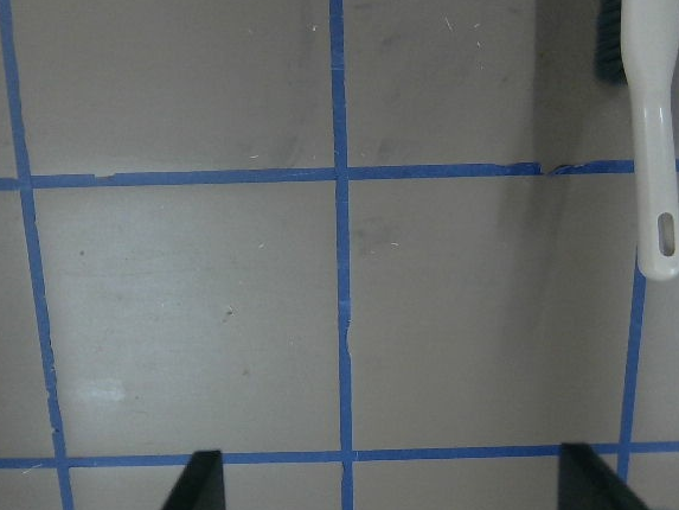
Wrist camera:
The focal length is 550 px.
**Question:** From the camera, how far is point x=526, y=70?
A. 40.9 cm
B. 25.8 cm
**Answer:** A. 40.9 cm

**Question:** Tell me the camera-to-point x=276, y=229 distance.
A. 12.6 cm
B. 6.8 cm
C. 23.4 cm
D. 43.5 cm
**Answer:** D. 43.5 cm

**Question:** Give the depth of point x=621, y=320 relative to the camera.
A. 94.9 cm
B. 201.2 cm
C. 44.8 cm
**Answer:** C. 44.8 cm

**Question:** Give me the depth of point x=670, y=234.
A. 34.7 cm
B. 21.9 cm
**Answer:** A. 34.7 cm

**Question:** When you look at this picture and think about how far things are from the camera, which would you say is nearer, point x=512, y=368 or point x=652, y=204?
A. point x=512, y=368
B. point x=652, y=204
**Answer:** B. point x=652, y=204

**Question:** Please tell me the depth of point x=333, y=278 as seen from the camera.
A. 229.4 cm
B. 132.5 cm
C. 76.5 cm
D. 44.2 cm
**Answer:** D. 44.2 cm

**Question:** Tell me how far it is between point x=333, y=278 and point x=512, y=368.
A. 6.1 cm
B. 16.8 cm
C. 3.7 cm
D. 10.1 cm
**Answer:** B. 16.8 cm

